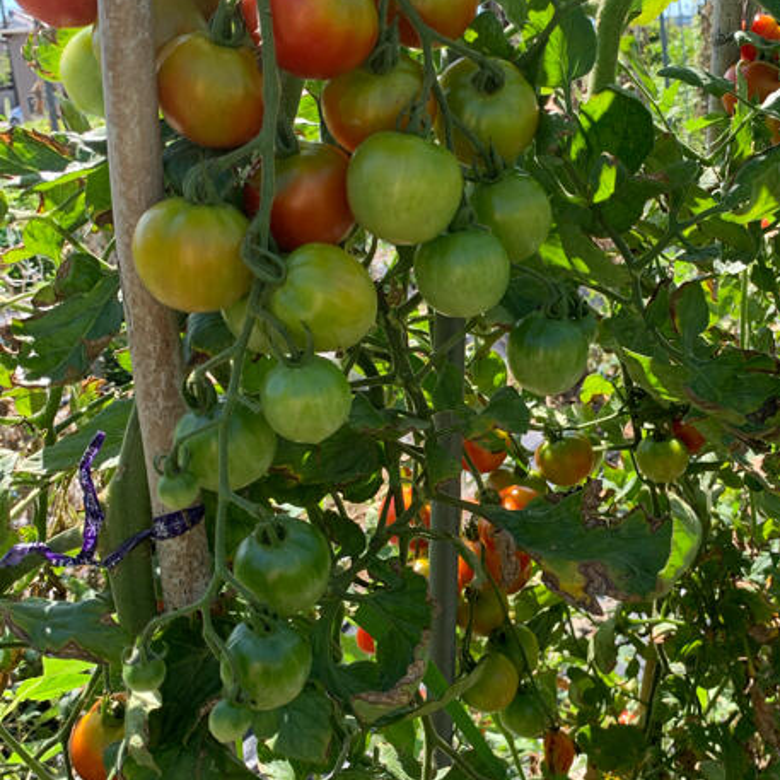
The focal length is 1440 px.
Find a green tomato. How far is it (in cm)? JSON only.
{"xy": [403, 188], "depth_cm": 49.9}
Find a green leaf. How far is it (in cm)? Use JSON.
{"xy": [589, 547], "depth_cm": 59.3}
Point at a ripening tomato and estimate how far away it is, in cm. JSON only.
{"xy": [313, 12], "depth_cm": 49.5}
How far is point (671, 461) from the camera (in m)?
0.810
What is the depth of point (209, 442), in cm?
51.0
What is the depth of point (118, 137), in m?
0.508
